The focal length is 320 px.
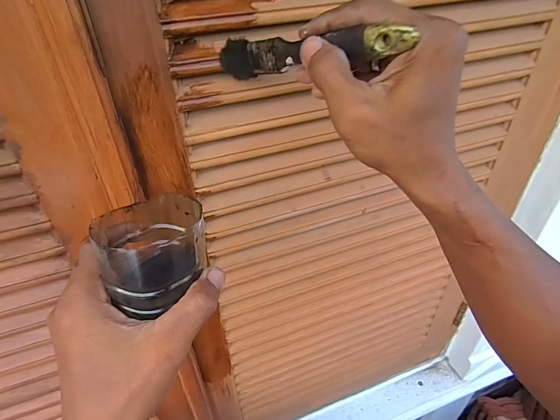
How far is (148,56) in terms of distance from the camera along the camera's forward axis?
0.841ft

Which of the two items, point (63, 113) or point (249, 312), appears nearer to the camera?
point (63, 113)

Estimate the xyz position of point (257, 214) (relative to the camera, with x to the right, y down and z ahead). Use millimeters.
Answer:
(-30, 6, 390)

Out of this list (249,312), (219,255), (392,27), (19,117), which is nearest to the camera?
(392,27)

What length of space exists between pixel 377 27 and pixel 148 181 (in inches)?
9.47

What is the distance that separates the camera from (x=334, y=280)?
0.536 m

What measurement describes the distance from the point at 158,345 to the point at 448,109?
0.213 meters

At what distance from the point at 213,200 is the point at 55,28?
205mm

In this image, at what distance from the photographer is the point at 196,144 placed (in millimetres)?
320

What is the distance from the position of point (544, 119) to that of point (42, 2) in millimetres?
639

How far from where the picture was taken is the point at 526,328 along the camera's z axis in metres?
0.234

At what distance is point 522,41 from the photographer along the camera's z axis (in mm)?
425

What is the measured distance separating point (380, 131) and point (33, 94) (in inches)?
10.36

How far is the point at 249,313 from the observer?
0.493 metres

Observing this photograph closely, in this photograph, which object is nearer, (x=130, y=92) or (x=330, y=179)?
(x=130, y=92)

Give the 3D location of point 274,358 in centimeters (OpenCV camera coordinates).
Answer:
(-1.3, 27.2, 58.2)

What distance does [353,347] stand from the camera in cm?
68.1

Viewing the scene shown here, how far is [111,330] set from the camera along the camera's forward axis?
0.178 metres

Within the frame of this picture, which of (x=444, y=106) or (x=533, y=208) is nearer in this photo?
(x=444, y=106)

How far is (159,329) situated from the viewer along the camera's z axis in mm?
183

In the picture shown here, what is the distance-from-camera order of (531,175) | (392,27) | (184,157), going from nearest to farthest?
(392,27) → (184,157) → (531,175)

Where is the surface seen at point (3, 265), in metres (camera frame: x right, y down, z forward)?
(-0.280, 0.056, 0.298)

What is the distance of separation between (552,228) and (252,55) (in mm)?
768
